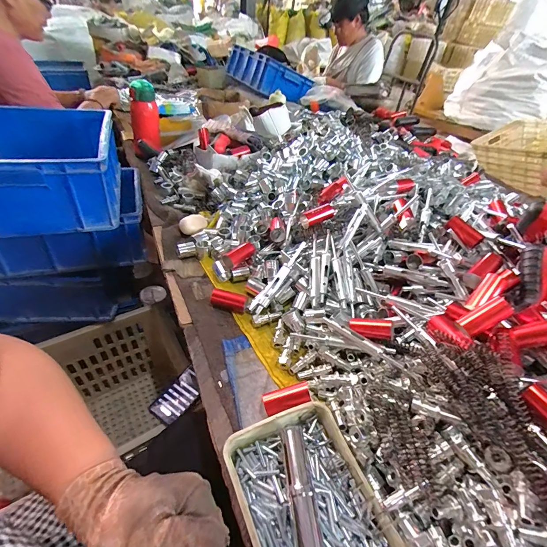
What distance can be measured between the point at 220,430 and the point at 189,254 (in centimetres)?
35.5

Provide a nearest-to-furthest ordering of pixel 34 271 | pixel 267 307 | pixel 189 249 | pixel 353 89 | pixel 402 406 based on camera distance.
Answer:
1. pixel 402 406
2. pixel 267 307
3. pixel 189 249
4. pixel 34 271
5. pixel 353 89

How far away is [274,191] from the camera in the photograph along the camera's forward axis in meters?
0.744

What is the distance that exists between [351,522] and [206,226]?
22.55 inches

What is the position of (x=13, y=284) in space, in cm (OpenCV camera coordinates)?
(-61.4, 2.7, 73.3)

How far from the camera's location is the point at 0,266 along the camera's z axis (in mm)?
686

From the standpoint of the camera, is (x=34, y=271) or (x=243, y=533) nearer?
(x=243, y=533)

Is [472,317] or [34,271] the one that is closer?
[472,317]

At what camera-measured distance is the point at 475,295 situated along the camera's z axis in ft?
1.445

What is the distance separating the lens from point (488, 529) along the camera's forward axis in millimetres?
286

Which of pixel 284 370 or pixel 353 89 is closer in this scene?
pixel 284 370

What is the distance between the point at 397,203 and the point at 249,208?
0.323 m

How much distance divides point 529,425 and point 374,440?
16.6 cm

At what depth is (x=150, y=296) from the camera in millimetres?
1081

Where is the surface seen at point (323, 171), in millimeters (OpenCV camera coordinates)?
(128, -261, 795)

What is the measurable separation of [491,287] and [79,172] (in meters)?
0.694

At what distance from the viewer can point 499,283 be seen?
1.444 feet

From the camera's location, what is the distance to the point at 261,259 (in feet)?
2.009

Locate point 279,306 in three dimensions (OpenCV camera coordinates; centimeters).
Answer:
(1.1, 5.8, 54.9)

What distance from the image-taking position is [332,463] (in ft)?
1.167

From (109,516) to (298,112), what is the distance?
1.328m

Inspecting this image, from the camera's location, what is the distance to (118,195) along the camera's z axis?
797 mm

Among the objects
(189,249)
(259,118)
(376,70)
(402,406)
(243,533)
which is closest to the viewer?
(243,533)
